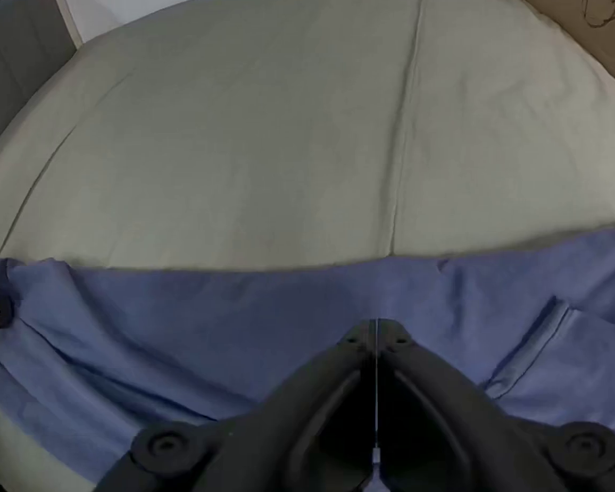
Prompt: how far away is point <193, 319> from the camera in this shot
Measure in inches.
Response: Its depth is about 7.8 in.

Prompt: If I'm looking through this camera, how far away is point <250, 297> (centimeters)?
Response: Looks like 20.0 cm.

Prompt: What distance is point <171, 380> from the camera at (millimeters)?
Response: Looks like 179 mm.

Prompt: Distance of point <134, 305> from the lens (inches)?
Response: Close to 8.3 in.

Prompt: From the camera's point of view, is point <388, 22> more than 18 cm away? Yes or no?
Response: yes

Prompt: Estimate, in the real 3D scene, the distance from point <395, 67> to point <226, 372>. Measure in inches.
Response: Straight line: 14.0 in.

